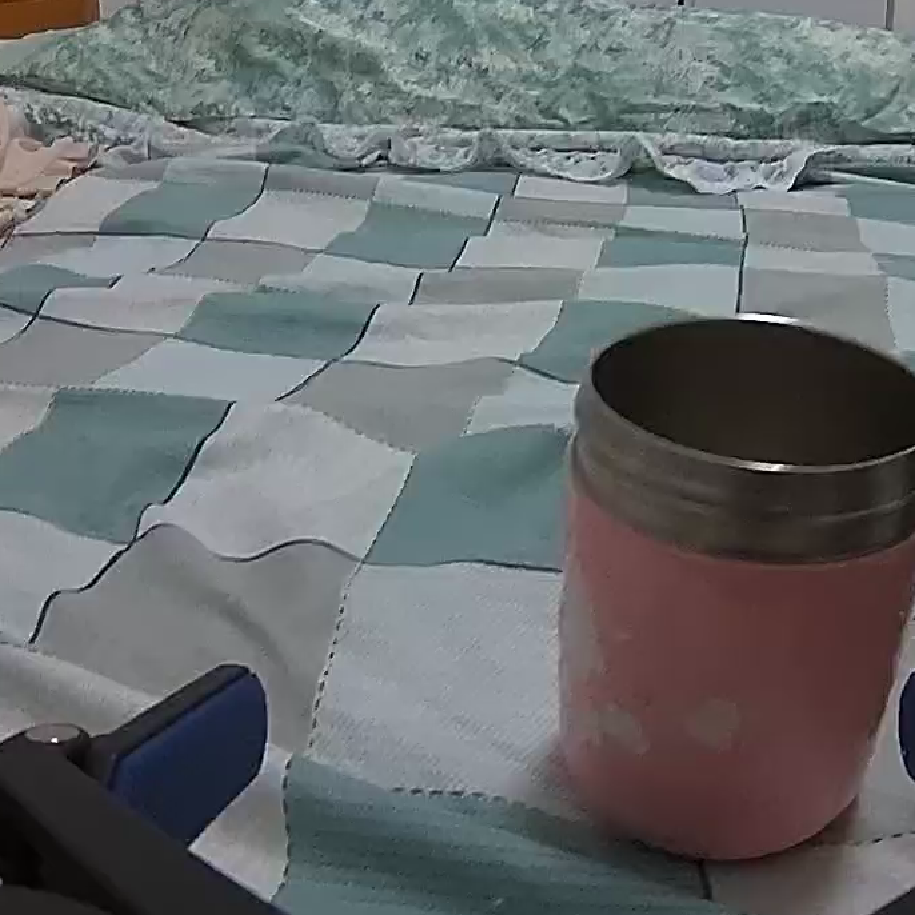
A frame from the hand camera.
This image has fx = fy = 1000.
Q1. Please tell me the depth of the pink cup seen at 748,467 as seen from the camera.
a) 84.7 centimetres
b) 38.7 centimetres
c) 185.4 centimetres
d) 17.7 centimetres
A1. d

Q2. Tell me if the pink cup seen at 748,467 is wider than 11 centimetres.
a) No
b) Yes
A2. a

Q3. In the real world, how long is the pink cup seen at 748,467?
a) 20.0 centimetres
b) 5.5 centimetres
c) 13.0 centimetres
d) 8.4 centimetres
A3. c

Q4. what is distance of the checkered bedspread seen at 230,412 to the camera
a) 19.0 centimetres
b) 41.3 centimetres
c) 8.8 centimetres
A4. b

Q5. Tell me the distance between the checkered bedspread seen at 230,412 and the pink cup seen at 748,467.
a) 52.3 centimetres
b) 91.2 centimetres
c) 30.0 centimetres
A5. c

